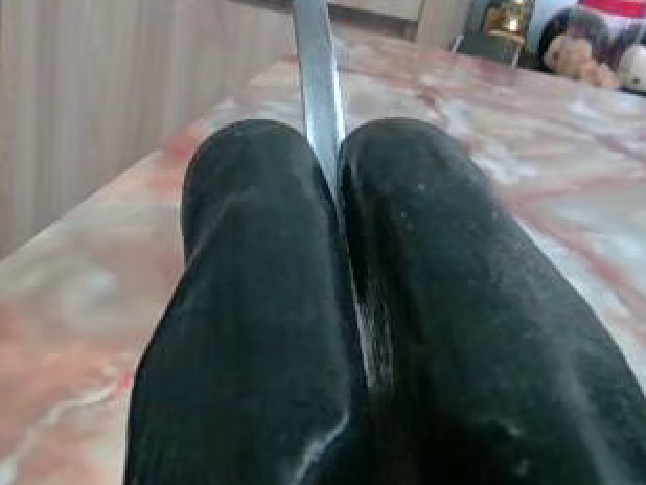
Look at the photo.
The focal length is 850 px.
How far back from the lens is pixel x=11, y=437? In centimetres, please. From the viewpoint of this photo, pixel x=11, y=437 is 27.6 cm away.
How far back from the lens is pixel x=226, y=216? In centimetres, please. From the viewpoint of this photo, pixel x=226, y=216 is 7.8 cm away.
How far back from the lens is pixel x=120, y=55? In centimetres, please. From the viewpoint of this photo, pixel x=120, y=55 is 103.1 cm away.
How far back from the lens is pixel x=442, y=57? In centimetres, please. From the viewpoint of this photo, pixel x=442, y=57 is 79.9 cm away.
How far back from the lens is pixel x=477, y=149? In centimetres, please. From the viewpoint of this photo, pixel x=477, y=149 is 59.8 cm away.
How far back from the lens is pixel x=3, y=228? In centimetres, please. From the viewpoint of this photo, pixel x=3, y=228 is 120.9 cm away.
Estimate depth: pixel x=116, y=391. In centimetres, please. Measured from the camera, pixel x=116, y=391 is 30.7 cm away.
